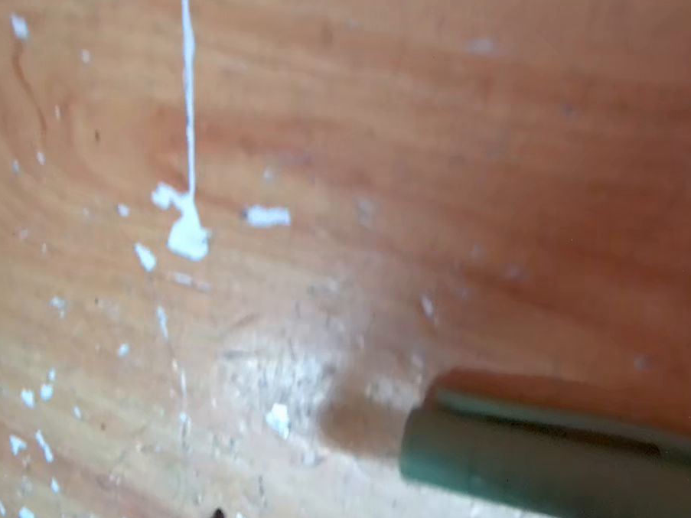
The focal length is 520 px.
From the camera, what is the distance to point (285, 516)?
0.124 m

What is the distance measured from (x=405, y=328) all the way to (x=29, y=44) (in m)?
0.104

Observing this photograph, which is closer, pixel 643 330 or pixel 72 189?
pixel 643 330

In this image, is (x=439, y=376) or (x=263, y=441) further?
(x=263, y=441)

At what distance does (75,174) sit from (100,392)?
5.3 centimetres

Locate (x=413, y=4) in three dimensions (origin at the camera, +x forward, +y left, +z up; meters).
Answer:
(0.087, -0.012, 0.041)

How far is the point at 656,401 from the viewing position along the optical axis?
8.4cm

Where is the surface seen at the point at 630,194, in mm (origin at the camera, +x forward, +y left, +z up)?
(79, -47, 10)

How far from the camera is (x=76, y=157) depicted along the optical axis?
126 mm

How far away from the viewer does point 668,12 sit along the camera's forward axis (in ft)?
0.236

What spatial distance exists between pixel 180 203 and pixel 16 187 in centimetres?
4.9

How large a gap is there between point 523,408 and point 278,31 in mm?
81

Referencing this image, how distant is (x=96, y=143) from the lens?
0.122 m

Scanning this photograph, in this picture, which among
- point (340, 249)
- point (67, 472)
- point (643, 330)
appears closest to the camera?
point (643, 330)

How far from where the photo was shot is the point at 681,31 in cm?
7.2

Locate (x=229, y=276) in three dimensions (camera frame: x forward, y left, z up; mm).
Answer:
(116, 24, -4)

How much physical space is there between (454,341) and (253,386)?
0.159 feet

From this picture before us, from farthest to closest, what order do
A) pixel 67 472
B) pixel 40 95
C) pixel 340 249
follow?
pixel 67 472 → pixel 40 95 → pixel 340 249

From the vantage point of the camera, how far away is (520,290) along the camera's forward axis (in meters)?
0.090

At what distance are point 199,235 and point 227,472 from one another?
0.055 metres

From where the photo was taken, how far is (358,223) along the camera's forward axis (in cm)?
10.0

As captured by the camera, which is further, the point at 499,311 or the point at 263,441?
the point at 263,441

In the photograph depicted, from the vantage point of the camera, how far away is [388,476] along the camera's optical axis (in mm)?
110
